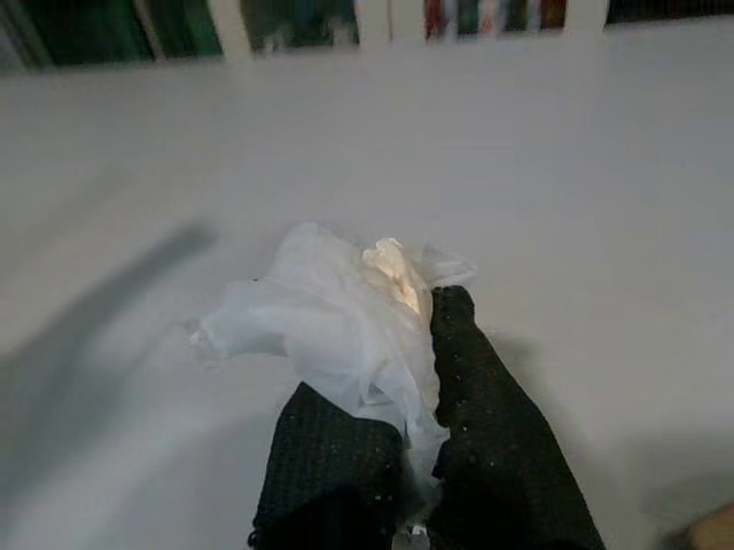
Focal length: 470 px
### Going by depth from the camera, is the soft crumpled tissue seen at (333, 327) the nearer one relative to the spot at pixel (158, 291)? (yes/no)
yes

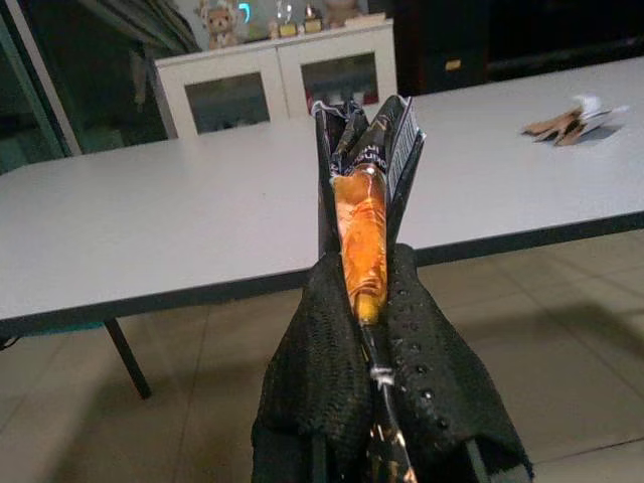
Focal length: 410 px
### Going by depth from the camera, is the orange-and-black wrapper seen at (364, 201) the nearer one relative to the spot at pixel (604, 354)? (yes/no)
yes

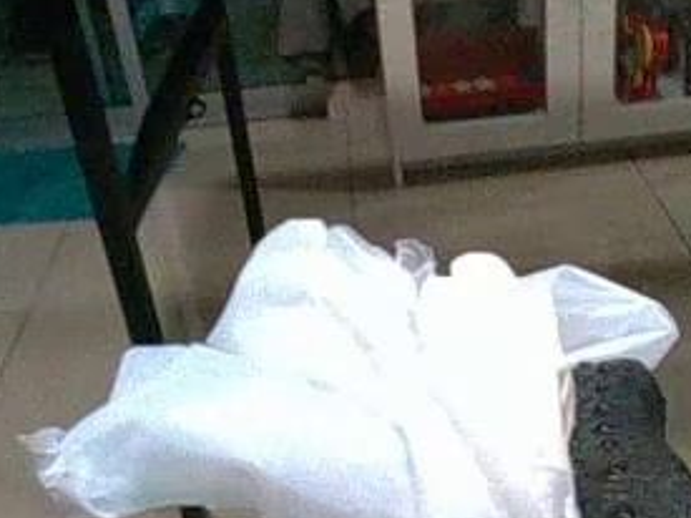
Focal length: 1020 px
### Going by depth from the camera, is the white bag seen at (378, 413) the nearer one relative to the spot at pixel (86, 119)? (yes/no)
yes

